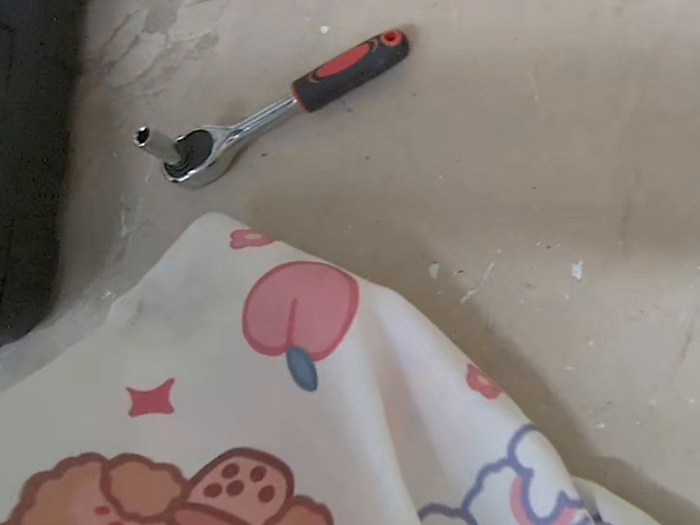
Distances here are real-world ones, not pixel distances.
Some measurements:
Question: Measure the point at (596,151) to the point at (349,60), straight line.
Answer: 14.3 centimeters

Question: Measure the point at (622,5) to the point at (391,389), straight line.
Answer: 21.7 centimeters

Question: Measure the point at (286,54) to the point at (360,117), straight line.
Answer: 6.9 centimeters

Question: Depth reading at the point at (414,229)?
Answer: 33.1 centimeters

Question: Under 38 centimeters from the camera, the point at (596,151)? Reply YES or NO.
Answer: YES

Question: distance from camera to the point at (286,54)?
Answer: 40.6 centimeters

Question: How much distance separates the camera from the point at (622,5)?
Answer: 30.9 centimeters

